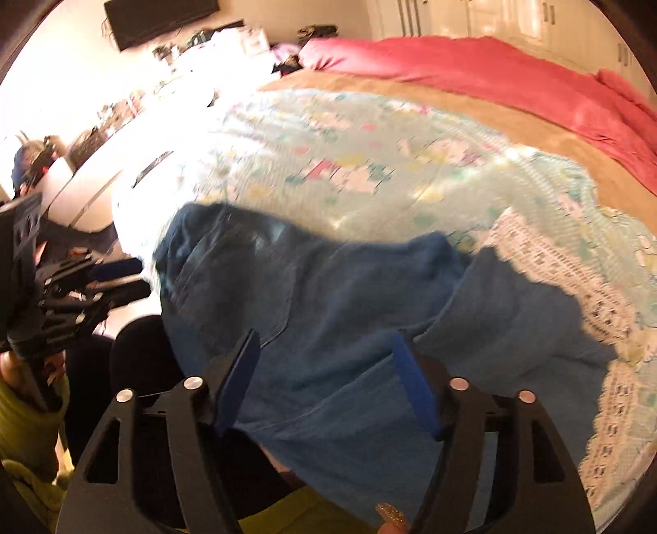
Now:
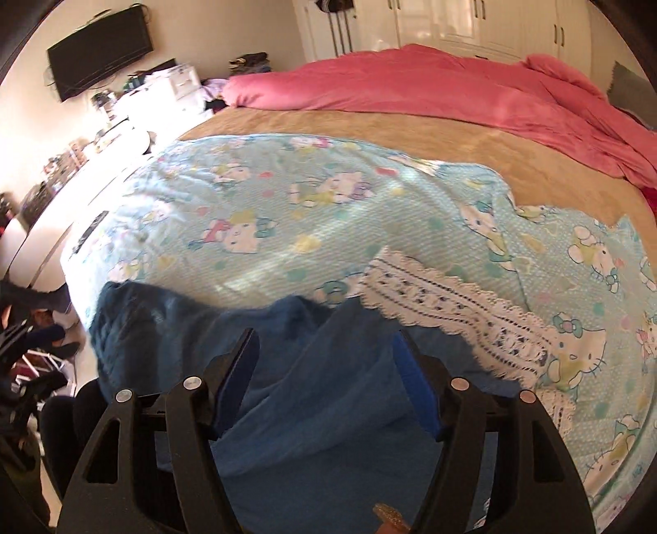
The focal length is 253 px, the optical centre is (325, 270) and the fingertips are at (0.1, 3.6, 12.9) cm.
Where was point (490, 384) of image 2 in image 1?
[595, 345]
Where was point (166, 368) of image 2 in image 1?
[269, 301]
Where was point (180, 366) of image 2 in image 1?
[290, 299]
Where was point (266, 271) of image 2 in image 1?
[388, 212]
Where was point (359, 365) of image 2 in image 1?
[506, 309]
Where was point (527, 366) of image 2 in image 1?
[618, 335]
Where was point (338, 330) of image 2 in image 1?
[483, 273]
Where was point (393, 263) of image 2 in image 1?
[516, 224]
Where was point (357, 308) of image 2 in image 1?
[492, 258]
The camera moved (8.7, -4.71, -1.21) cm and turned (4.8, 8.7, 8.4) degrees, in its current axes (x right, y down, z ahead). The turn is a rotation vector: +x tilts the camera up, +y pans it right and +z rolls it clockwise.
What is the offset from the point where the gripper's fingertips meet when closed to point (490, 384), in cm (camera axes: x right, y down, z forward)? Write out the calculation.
Match in image 1: (595, 345)
Lens distortion: too large to triangulate
Estimated depth ≈ 15.4 cm
Right of the camera ≈ 13.1 cm
Down from the camera ≈ 9.1 cm
From the fingertips = (right, down, depth) − fingertips = (13.1, 9.1, 15.4) − (0.1, 3.6, 12.9) = (13.0, 5.5, 2.5) cm
Between the fingers? no
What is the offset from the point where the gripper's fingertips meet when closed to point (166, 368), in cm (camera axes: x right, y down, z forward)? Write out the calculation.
Match in image 1: (269, 301)
Lens distortion: too large to triangulate
Estimated depth ≈ 20.0 cm
Right of the camera ≈ -15.8 cm
Down from the camera ≈ 9.7 cm
From the fingertips = (right, down, depth) − fingertips = (-15.8, 9.7, 20.0) − (0.1, 3.6, 12.9) = (-15.9, 6.1, 7.1) cm
Between the fingers? no
